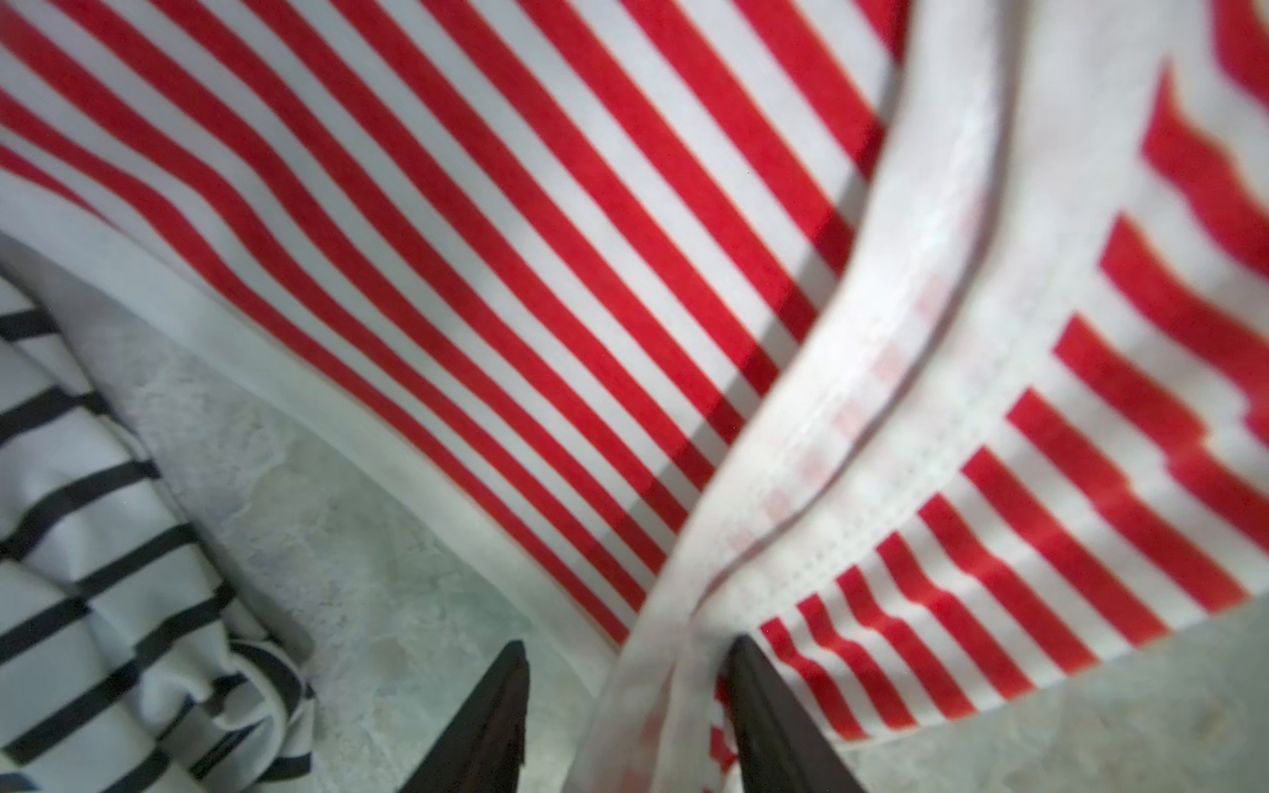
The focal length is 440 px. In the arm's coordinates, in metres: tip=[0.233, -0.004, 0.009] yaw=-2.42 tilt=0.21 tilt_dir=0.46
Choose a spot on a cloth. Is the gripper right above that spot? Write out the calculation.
Cloth: at (152, 692)
Spot straight below the gripper: (628, 653)
Gap right in the image ≈ -0.106 m
Gap up in the image ≈ -0.012 m
Image right, in the arm's axes = (cos(yaw), sin(yaw)) = (cos(-2.42), sin(-2.42)) = (-0.751, -0.661)
Image up, in the arm's axes = (-sin(yaw), cos(yaw)) = (0.661, -0.751)
Move = gap right × image right + gap up × image up = -0.106 × (-0.751, -0.661) + (-0.012) × (0.661, -0.751) = (0.072, 0.079) m
Goal = tip + move = (0.233, -0.004) + (0.072, 0.079) = (0.305, 0.075) m
Distance to move = √(0.072² + 0.079²) = 0.107 m
Lined up (within 0.02 m)? 0.107 ≥ 0.02, so no
